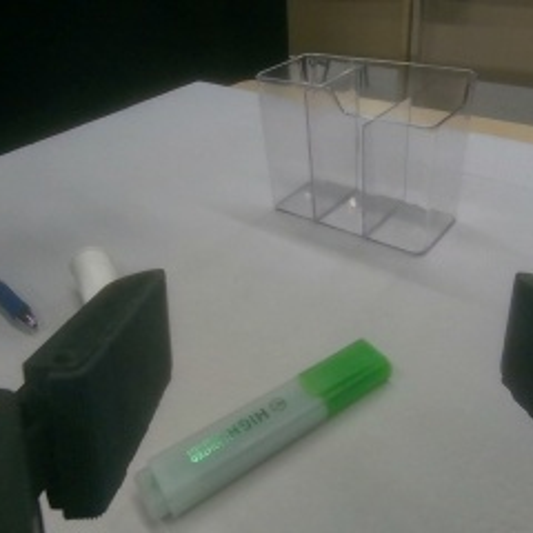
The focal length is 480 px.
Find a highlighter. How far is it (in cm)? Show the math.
Pixel: (223, 449)
Opposite edges: (143, 501), (377, 351)
Span in pixels = sqrt((377 - 143)**2 + (501 - 351)**2) = 278 px
Actual span ~ 11.9 cm
Distance = focal length * actual span / span in pixels = 480 * 11.9 / 278 = 20.5 cm
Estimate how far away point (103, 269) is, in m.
0.29
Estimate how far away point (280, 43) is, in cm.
156.3
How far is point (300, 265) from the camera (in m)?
0.32
